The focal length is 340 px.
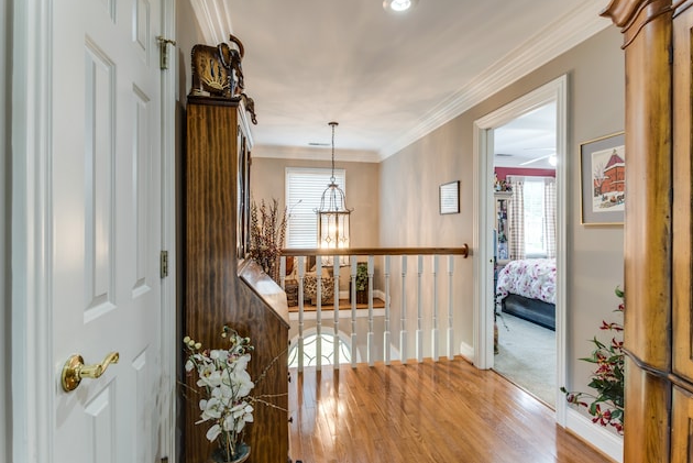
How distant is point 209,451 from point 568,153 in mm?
2478

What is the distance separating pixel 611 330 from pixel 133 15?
249cm

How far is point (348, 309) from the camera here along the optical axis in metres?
5.27

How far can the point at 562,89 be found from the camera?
2.10 meters

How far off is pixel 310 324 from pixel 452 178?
316cm

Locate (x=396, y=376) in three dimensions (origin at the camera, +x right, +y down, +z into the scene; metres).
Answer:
(0.41, 1.19, 2.81)

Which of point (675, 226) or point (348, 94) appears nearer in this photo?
point (675, 226)

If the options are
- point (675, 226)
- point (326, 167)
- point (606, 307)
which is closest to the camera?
point (675, 226)

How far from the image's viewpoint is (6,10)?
559 mm

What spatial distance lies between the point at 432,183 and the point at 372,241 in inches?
88.1

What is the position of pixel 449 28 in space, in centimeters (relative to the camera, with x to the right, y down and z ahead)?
(63, -125, 210)

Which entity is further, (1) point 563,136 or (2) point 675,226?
(1) point 563,136

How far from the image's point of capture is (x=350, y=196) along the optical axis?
5.80 metres

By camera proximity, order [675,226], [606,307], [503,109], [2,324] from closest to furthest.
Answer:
[2,324] < [675,226] < [606,307] < [503,109]

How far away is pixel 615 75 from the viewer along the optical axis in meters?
1.77

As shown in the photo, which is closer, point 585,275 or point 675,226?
point 675,226

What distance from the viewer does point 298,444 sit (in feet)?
6.26

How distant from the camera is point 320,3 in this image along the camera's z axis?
1876mm

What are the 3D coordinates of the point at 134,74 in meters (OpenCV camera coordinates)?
(-0.65, -0.49, 1.06)

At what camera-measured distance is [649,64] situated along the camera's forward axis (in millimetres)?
777

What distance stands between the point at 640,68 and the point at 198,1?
1886 millimetres

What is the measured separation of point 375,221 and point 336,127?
7.03 feet

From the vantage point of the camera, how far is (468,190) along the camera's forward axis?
3150 millimetres
